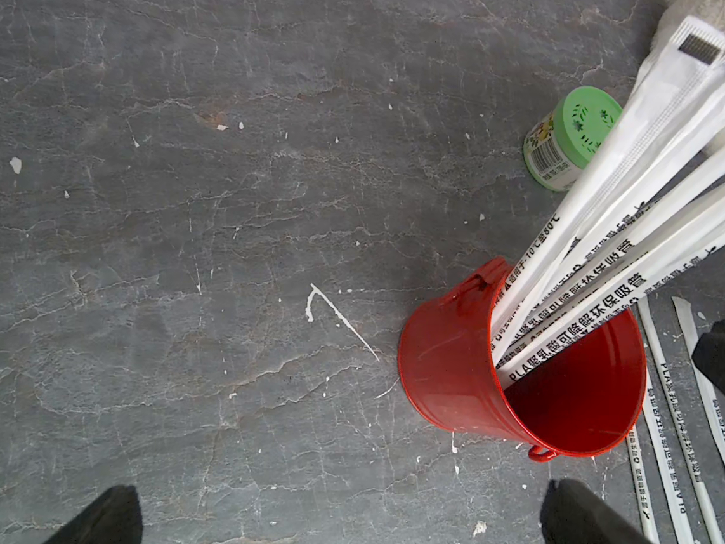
Operator: Is the green-lidded jar leftwards compared to the claw?
Robot: no
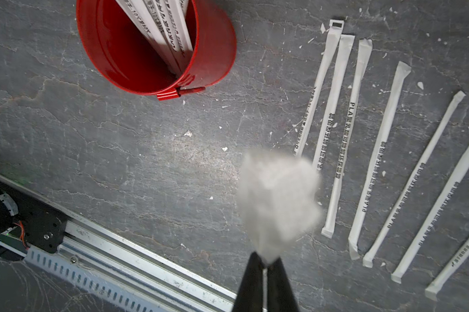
Operator: Is the red can leftwards compared to the claw?
Robot: yes
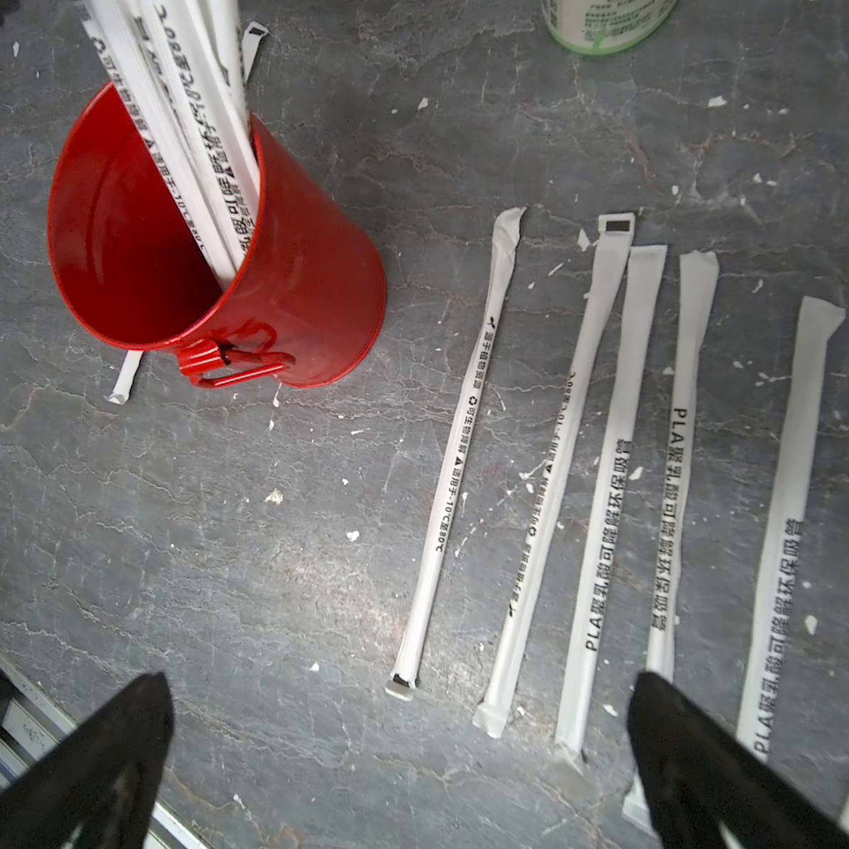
Operator: Is the red can leftwards compared to the claw?
Robot: yes
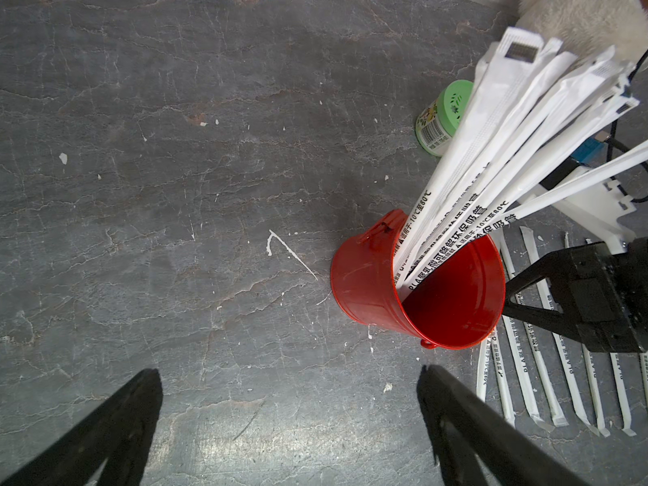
Operator: Is the green-lidded jar leftwards compared to the claw?
Robot: no
